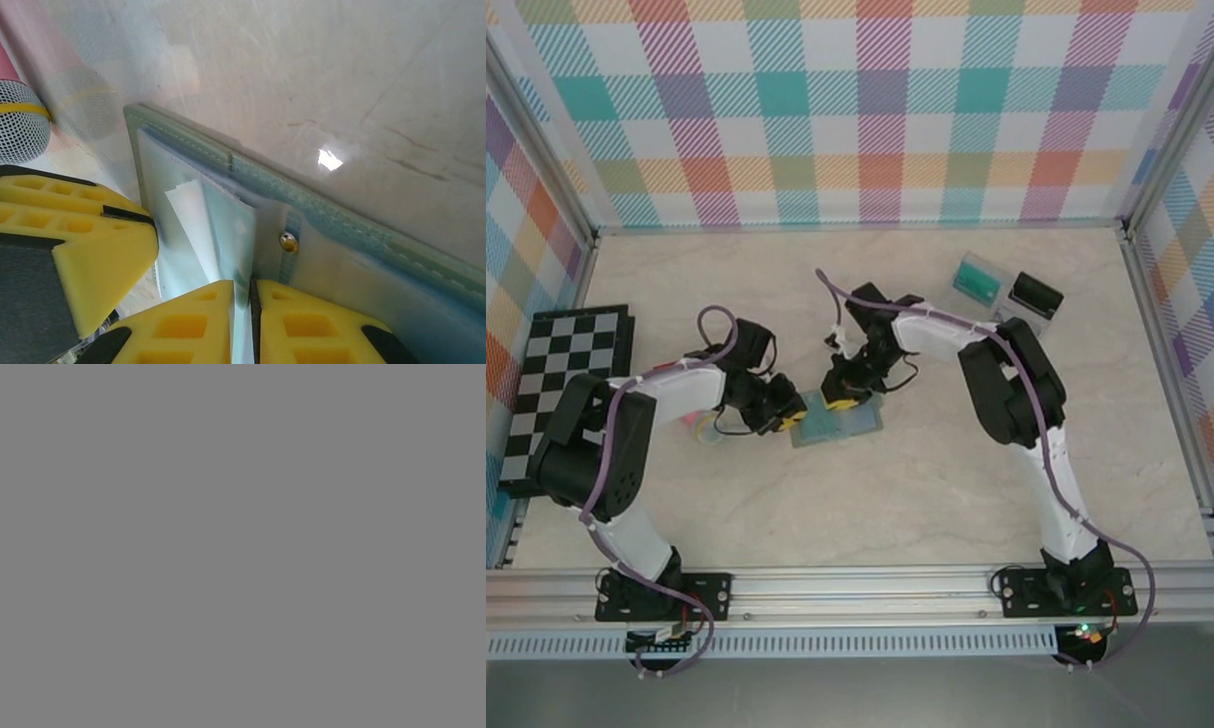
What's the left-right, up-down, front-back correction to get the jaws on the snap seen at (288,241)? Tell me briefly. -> It's 1.1 cm to the right, 2.3 cm up and 0.3 cm back.
